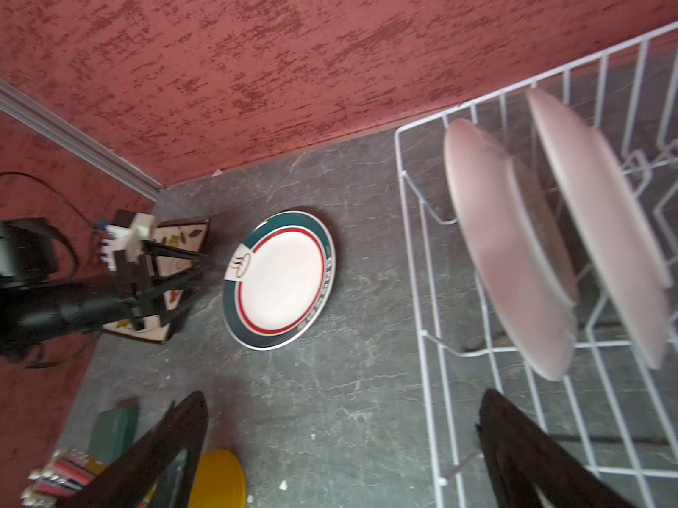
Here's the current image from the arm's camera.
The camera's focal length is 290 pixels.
Left or right: where is the teal-rimmed plate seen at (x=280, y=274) relative to the jaws? Left.
Left or right: where is the dish rack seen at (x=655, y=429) relative to the jaws? Right.
Along the direction of approach, how far does the dish rack lie ahead of the tips (m)? Roughly is fine. Approx. 0.07 m.
In the wrist-mounted camera's frame, is an up or a down shift needed to point at the dish rack? Down.
I need the approach-axis distance from the fingertips to the teal-rimmed plate. Give it in m. Roughly is fine. Approx. 0.32 m.
